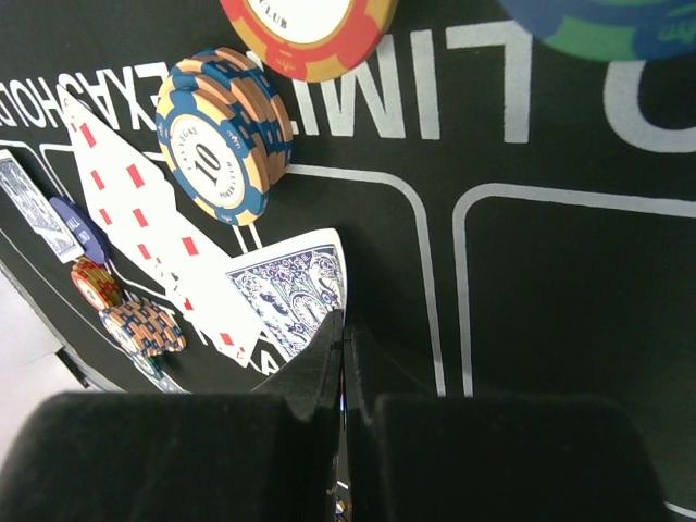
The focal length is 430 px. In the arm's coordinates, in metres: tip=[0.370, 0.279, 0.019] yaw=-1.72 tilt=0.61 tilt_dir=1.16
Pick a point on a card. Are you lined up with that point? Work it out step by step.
Card: at (290, 282)
Going straight down, the gripper lands at: (349, 316)
Gap right in the picture ≈ -0.025 m
Gap up in the picture ≈ 0.004 m
Picture right, in the arm's axes = (cos(yaw), sin(yaw)) = (cos(-1.72), sin(-1.72)) = (-0.149, -0.989)
Picture up, in the arm's axes = (-sin(yaw), cos(yaw)) = (0.989, -0.149)
Move = gap right · picture right + gap up · picture up = -0.025 · (-0.149, -0.989) + 0.004 · (0.989, -0.149) = (0.008, 0.024) m
New position = tip + move = (0.370, 0.279) + (0.008, 0.024) = (0.378, 0.303) m
Length of the move = √(0.008² + 0.024²) = 0.025 m
Lined up (within 0.02 m)? 0.025 ≥ 0.02, so no
